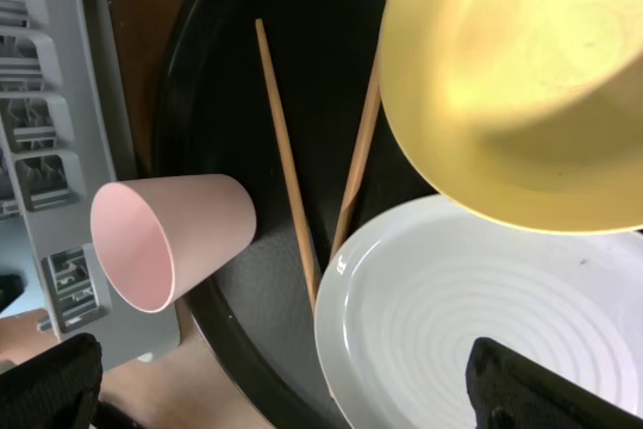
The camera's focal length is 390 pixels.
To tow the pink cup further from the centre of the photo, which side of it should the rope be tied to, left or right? Left
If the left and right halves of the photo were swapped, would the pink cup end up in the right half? Yes
